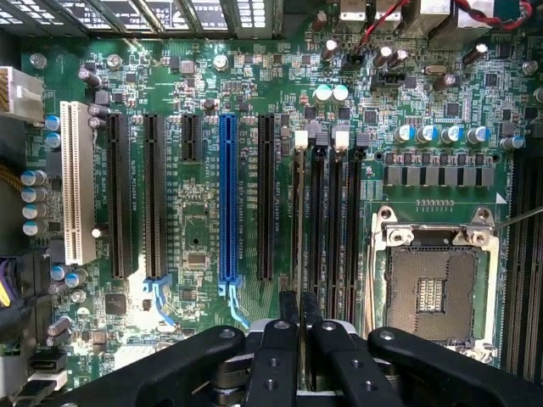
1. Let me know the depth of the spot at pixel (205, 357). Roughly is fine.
93 millimetres
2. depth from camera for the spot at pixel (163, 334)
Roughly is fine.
192 millimetres
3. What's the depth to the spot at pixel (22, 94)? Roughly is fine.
162 millimetres
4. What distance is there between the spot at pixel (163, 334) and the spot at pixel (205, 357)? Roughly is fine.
113 millimetres
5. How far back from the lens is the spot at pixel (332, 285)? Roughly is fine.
189 millimetres
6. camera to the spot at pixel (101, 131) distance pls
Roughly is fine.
181 millimetres
